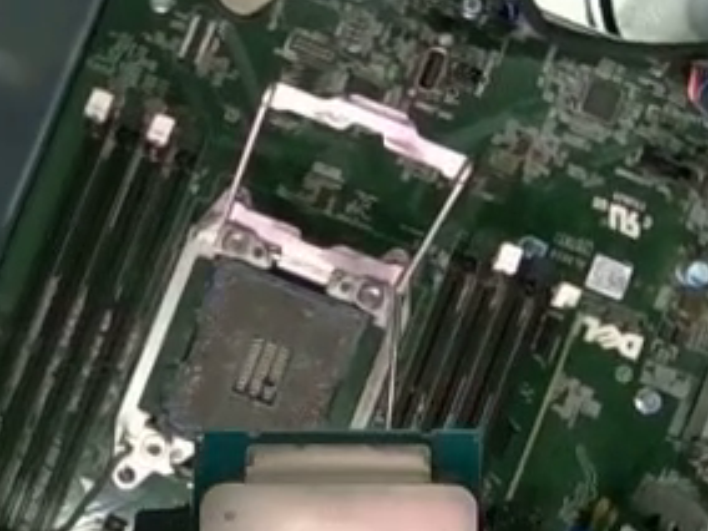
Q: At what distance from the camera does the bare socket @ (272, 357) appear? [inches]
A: Estimated at 12.6 inches.
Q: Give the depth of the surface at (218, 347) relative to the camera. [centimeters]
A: Somewhere near 31.8 centimeters.
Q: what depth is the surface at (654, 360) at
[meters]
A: Around 0.335 meters.
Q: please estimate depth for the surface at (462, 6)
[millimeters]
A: 320 millimeters, roughly.
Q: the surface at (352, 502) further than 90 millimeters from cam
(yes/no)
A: yes
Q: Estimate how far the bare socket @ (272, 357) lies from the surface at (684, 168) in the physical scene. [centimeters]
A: 14.7 centimeters
